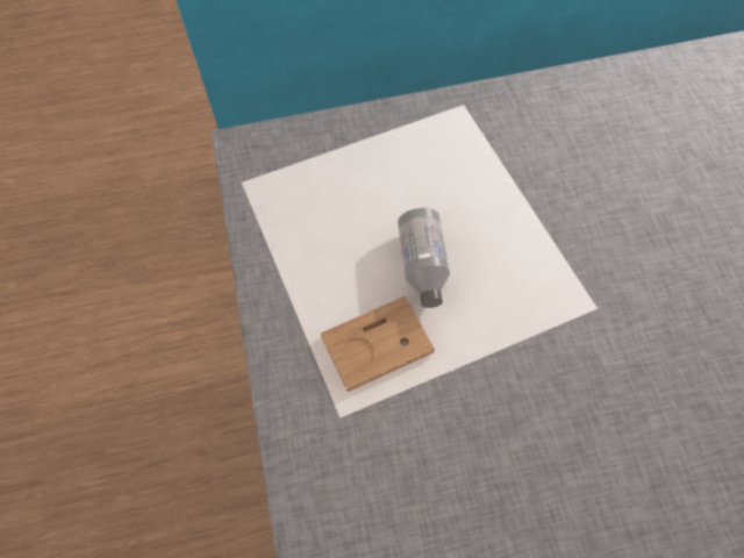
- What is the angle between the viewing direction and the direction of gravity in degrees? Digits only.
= 28
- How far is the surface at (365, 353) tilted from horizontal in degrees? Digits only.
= 0
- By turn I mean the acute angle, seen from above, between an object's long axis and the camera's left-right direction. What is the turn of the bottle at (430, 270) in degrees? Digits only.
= 84
